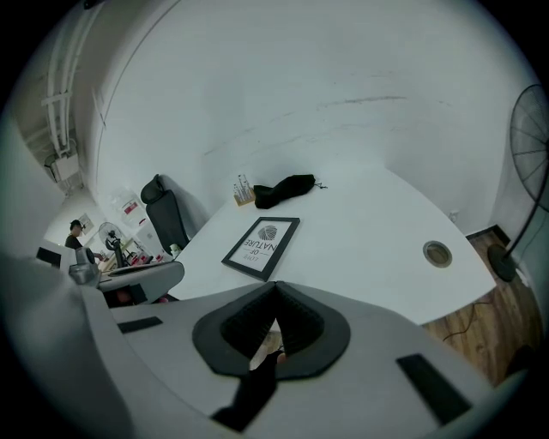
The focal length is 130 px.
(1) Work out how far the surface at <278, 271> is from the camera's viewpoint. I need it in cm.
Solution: about 26.8 centimetres
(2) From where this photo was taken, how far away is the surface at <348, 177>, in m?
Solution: about 0.511 metres
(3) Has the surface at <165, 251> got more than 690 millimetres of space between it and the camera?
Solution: yes
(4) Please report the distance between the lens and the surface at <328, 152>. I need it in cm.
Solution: about 51.8 centimetres
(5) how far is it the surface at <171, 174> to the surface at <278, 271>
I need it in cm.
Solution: about 102.2 centimetres
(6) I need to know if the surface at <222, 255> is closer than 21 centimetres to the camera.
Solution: no
